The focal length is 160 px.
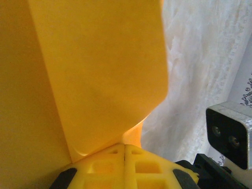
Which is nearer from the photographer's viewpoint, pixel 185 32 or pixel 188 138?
pixel 185 32

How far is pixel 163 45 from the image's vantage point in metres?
0.094

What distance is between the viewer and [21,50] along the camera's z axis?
41 millimetres

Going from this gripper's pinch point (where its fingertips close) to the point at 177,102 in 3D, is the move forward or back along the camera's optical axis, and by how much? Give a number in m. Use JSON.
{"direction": "forward", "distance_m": 0.056}

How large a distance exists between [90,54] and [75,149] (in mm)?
39

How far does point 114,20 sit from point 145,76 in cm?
3.6

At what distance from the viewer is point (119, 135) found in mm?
84

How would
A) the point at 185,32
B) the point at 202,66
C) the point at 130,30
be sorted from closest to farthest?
the point at 130,30, the point at 185,32, the point at 202,66

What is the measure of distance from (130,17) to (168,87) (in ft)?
0.213

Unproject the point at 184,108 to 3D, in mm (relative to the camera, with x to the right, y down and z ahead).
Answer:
(68, 15, 172)

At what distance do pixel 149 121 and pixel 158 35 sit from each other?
0.198ft

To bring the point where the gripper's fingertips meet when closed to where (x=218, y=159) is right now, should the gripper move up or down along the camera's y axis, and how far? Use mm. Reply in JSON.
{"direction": "down", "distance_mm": 206}

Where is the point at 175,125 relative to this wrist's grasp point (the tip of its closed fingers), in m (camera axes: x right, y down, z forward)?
(0.055, -0.003, 0.071)

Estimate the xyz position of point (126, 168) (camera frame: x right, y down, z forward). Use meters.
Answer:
(0.001, 0.030, 0.064)

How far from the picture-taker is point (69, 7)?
0.152 ft

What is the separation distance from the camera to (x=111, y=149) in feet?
0.269

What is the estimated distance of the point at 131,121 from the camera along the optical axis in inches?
3.47

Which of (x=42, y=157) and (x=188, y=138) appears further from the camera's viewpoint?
(x=188, y=138)

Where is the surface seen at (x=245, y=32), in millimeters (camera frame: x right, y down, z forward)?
(297, -155, 374)

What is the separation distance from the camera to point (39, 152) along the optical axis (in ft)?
0.175

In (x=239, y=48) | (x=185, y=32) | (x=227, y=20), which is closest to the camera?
(x=185, y=32)

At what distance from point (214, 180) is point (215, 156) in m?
0.544

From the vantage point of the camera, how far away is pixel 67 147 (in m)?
0.061

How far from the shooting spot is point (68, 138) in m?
0.061

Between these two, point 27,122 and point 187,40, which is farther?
point 187,40

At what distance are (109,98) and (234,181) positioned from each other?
13.8cm

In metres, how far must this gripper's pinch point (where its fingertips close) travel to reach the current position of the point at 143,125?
0.025
